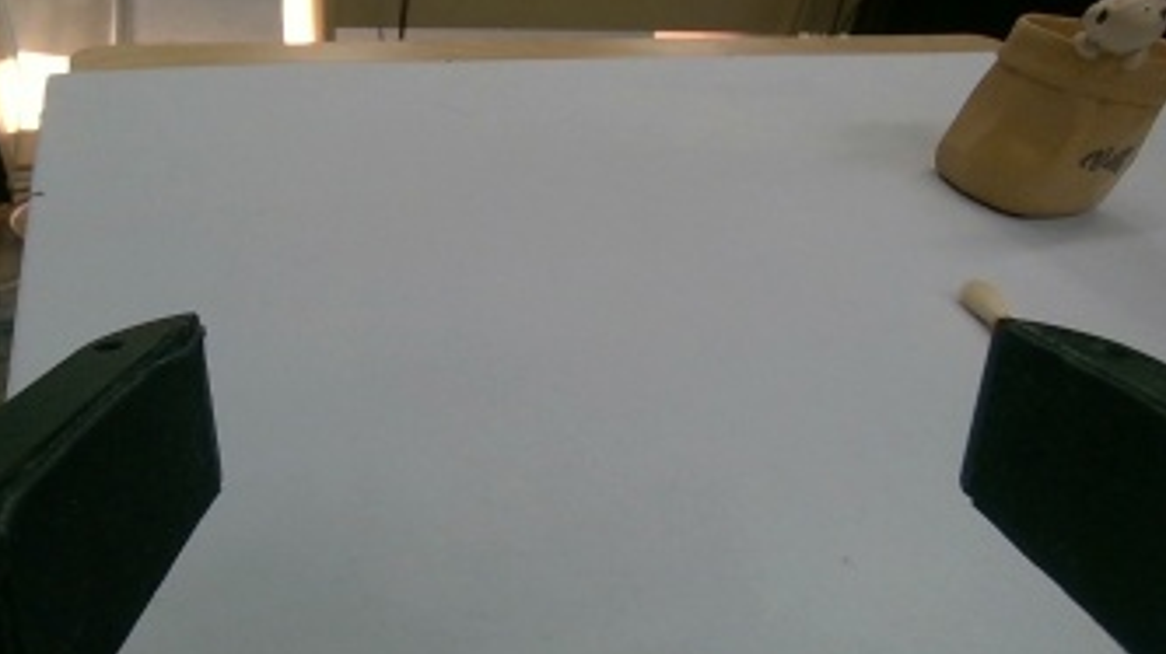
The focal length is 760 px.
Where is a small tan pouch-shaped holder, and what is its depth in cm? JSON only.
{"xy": [1045, 138], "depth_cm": 33.9}
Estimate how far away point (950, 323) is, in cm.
28.0
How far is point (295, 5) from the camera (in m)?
1.799
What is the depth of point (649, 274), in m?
0.281
